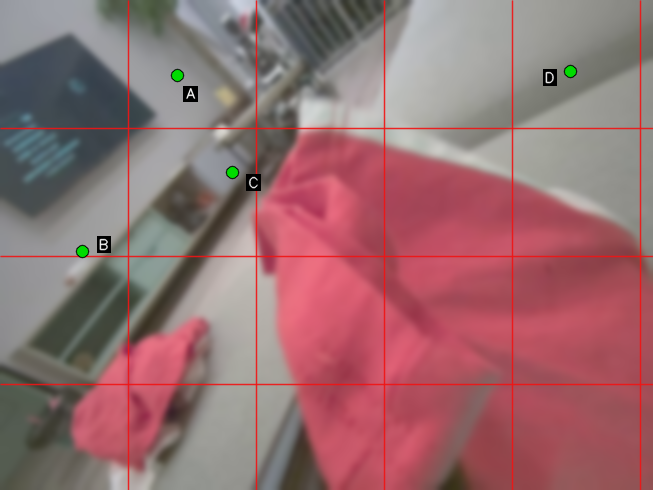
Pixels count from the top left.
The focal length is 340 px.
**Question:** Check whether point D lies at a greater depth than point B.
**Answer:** No.

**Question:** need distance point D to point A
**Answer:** Around 3.05 m.

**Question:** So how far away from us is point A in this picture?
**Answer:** Around 2.78 m.

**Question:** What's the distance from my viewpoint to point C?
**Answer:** Around 2.51 m.

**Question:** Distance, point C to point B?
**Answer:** Around 1.03 m.

